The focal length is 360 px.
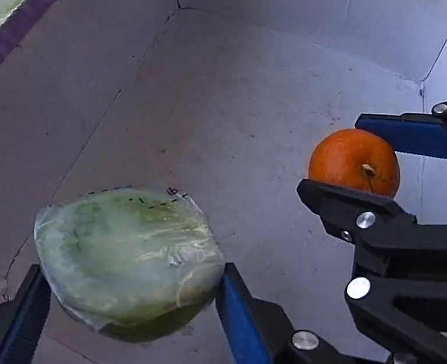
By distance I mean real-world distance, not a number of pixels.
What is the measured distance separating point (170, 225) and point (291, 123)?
6.28 inches

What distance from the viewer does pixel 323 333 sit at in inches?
7.39

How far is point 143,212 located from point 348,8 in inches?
9.82

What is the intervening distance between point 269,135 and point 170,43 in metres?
0.12

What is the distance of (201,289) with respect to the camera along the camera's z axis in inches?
4.08

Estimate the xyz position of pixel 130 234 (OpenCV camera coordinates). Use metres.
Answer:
(-0.030, 0.017, 0.112)

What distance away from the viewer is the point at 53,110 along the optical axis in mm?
181

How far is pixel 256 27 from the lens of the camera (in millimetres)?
297

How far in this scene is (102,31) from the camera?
0.663 feet

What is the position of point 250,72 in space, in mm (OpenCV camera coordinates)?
(24, -84, 271)

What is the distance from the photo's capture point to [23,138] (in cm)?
16.1

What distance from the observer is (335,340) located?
0.611 feet

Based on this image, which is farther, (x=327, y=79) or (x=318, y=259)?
(x=327, y=79)

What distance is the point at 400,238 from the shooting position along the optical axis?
99mm

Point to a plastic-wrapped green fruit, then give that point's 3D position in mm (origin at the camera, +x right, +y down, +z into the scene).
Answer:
[128,252], at (-29, 22, 106)

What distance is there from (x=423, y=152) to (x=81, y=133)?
20.0 cm

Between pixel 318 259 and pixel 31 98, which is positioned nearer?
pixel 31 98

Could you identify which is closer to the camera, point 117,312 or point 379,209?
point 117,312
